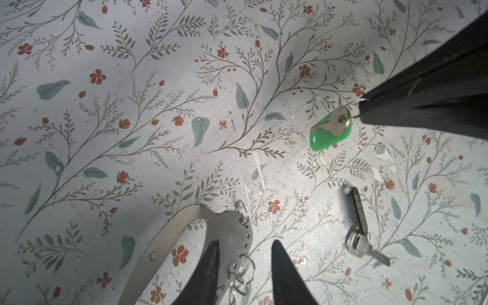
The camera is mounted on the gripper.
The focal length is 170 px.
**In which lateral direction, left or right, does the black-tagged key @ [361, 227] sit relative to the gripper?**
Right, as far as I can tell.

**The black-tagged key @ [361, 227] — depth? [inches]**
About 7.0 inches.

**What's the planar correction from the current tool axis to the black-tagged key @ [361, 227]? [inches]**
It's 4.8 inches to the right and 2.2 inches down in the gripper's frame.

